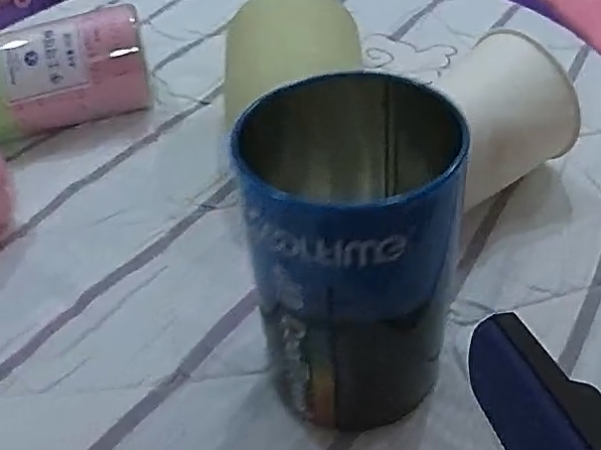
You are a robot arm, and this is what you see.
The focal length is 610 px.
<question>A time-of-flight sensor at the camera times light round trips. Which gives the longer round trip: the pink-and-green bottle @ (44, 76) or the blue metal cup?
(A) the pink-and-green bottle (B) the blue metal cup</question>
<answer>(A)</answer>
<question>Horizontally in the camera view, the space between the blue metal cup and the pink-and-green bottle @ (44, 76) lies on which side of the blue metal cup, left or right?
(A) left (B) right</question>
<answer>(A)</answer>
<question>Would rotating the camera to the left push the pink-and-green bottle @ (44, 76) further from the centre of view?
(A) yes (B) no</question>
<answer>(B)</answer>
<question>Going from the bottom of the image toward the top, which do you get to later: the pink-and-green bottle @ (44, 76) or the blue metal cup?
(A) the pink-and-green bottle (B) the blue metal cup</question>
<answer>(A)</answer>
